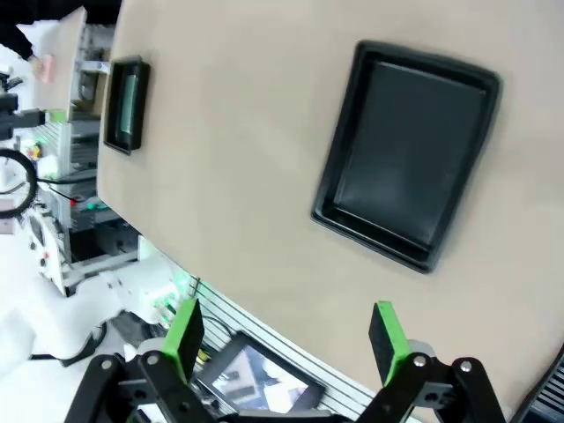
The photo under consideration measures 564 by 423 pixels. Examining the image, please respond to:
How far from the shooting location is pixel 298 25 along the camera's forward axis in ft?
1.065

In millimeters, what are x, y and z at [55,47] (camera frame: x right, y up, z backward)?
(-1369, 1047, -1327)

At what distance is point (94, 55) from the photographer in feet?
4.926

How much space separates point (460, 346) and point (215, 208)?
0.374 meters

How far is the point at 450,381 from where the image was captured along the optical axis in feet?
0.271

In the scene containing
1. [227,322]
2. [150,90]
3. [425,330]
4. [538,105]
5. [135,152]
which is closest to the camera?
[538,105]

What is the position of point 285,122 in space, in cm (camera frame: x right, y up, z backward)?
(0.4, 11.8, -36.3)

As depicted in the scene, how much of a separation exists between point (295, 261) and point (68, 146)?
5.152ft

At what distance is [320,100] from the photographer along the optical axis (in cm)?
33.1

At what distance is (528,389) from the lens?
0.236m

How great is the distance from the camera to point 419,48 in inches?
10.04

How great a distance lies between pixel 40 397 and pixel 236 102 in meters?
2.893

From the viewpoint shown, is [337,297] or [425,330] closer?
[425,330]

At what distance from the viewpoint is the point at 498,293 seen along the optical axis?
25.4 centimetres

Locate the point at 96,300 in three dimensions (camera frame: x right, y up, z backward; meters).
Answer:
(-0.439, -0.188, -0.639)

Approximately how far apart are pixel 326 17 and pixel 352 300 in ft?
1.080

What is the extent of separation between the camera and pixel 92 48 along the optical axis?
149.6 centimetres

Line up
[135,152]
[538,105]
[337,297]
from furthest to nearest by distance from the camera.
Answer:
[135,152], [337,297], [538,105]

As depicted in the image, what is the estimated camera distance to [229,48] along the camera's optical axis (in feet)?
1.282

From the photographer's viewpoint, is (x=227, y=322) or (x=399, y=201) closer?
(x=399, y=201)

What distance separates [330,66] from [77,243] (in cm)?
245.0

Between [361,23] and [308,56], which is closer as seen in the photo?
[361,23]

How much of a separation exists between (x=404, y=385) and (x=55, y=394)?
298.4cm
